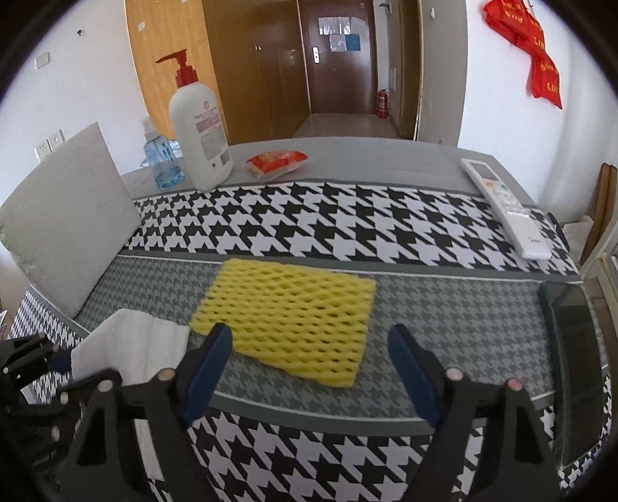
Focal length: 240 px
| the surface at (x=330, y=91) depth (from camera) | 2.830 meters |
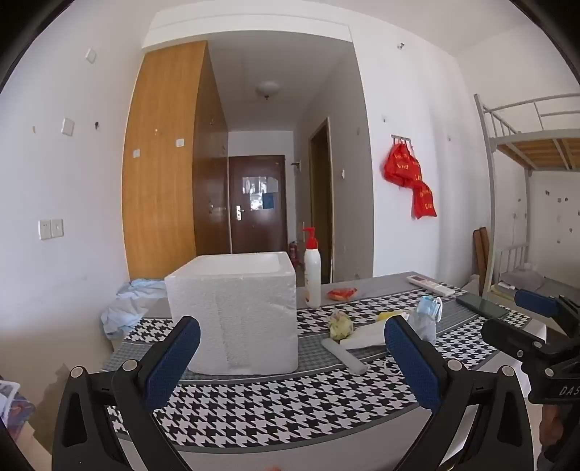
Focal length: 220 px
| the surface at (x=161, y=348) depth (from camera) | 0.077 meters |
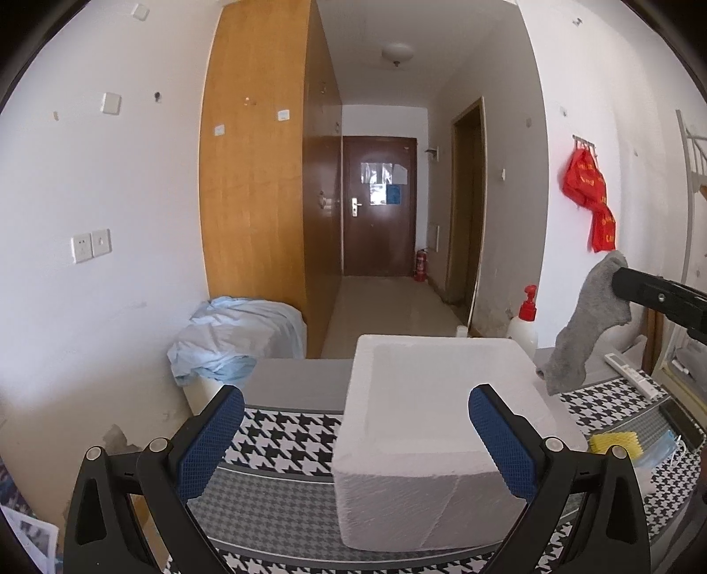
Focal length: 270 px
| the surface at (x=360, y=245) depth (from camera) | 3.789 meters |
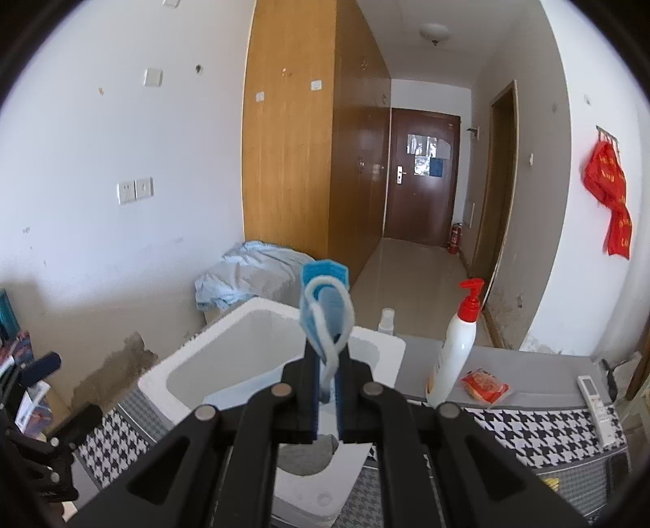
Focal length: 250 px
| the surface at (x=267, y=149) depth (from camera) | 1.296 meters |
